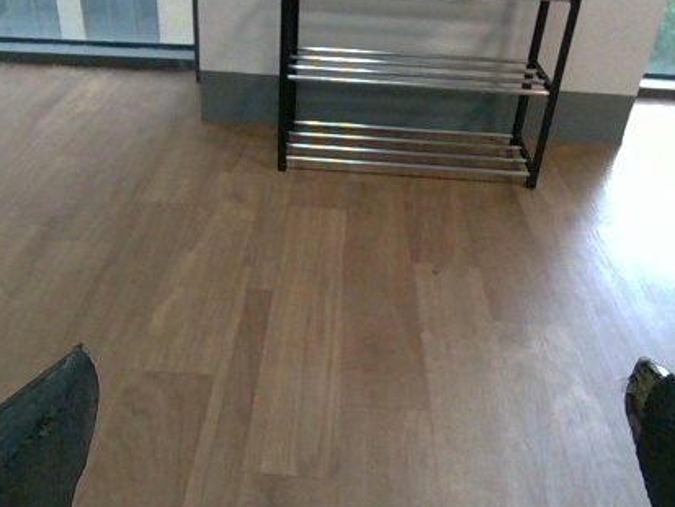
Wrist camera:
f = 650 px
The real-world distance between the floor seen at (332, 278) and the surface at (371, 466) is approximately 33.3 cm.
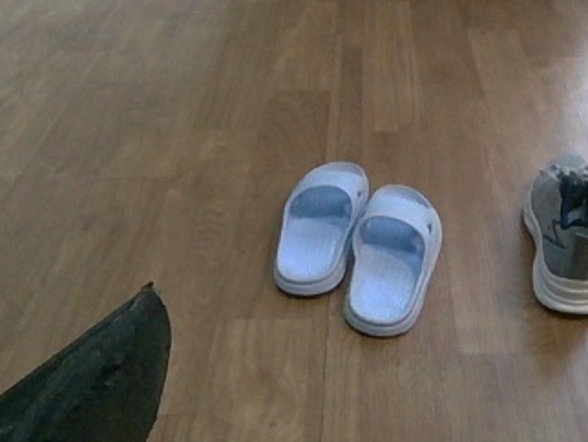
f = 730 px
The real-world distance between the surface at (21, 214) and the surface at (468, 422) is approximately 62.5 cm.
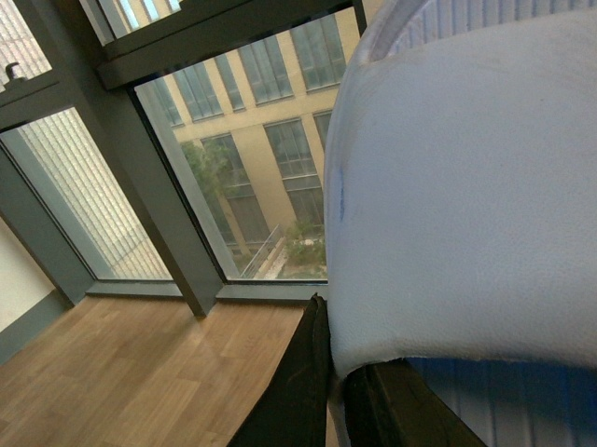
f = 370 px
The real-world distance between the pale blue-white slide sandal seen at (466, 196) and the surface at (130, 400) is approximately 120.2 cm.
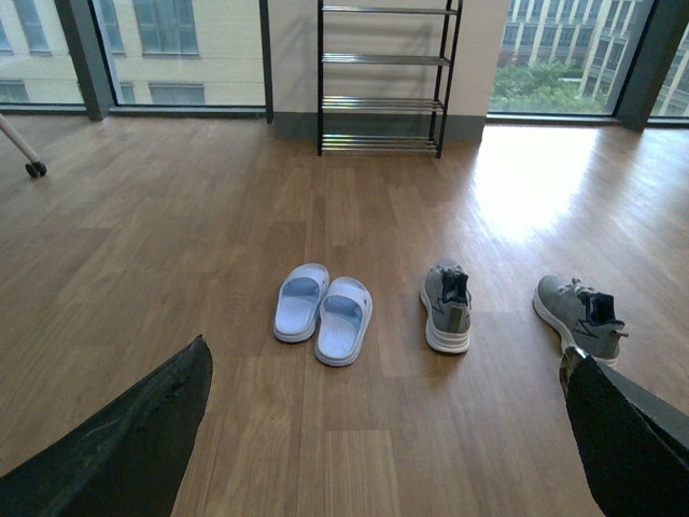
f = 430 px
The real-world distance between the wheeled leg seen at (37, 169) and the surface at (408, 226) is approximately 130.4 cm.
